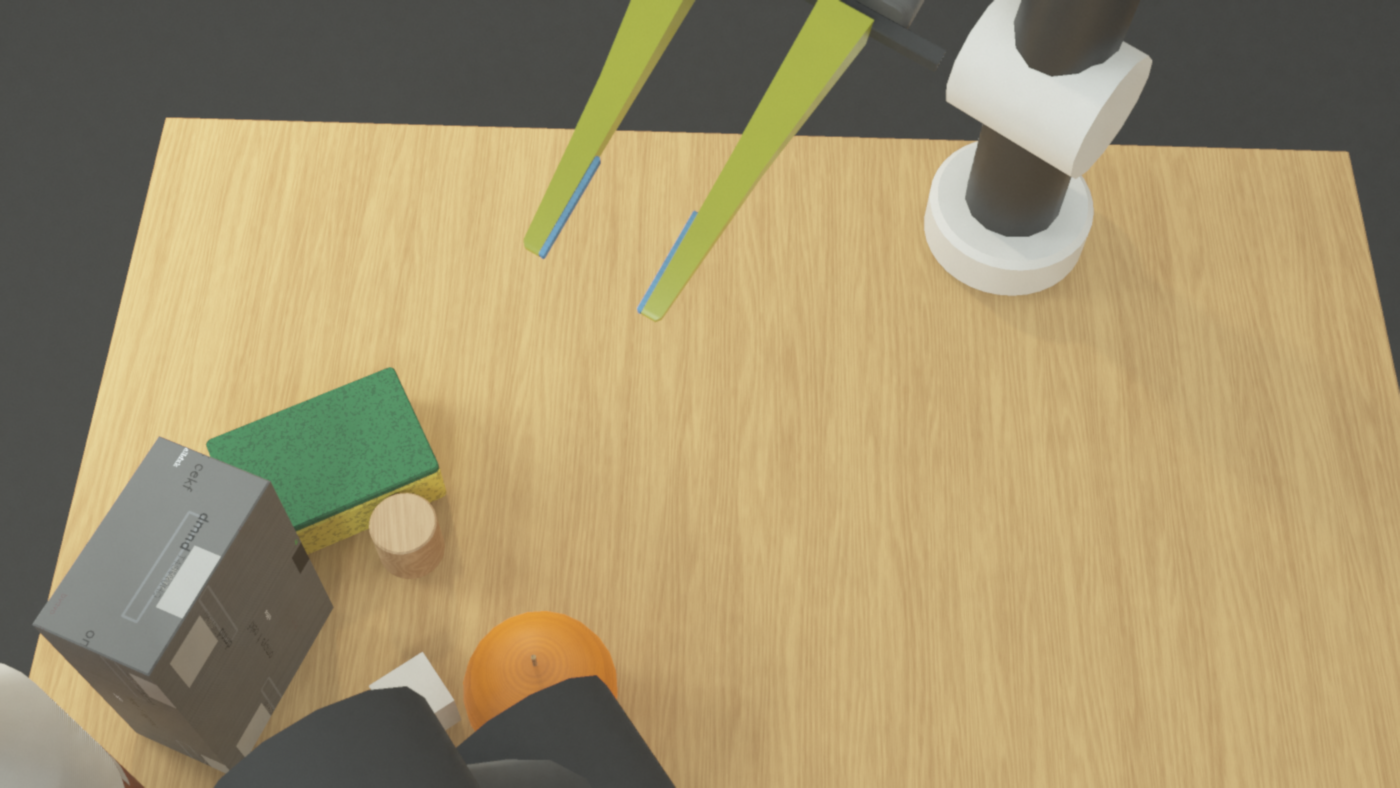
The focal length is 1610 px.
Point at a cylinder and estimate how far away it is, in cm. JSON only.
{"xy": [407, 535], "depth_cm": 85.1}
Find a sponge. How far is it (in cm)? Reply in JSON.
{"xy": [337, 456], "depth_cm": 87.2}
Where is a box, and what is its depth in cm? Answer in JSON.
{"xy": [190, 605], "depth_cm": 70.4}
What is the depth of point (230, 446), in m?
0.874
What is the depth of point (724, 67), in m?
1.922
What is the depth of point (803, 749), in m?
0.832
